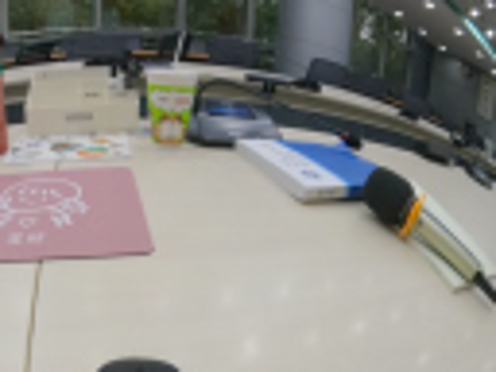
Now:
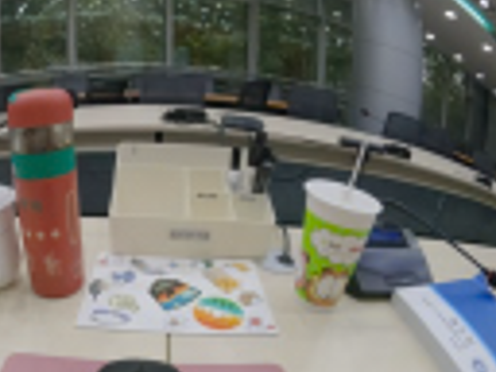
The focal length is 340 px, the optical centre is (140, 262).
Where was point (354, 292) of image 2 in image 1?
[198, 141]
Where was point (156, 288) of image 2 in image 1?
[55, 146]
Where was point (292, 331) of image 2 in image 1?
[143, 157]
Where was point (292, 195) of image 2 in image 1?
hidden
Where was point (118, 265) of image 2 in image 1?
[31, 140]
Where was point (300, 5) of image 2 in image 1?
out of view
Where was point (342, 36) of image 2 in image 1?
out of view
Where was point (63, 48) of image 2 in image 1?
out of view
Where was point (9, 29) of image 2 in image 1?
out of view
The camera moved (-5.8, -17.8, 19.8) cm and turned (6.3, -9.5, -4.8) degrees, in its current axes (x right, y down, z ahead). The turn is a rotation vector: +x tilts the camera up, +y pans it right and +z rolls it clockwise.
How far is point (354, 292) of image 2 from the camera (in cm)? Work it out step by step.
Same point in image 1: (198, 141)
Lens distortion: too large to triangulate
Depth ≈ 37.3 cm
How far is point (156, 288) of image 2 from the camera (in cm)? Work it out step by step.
Same point in image 1: (55, 146)
Lens distortion: too large to triangulate
Depth ≈ 39.4 cm
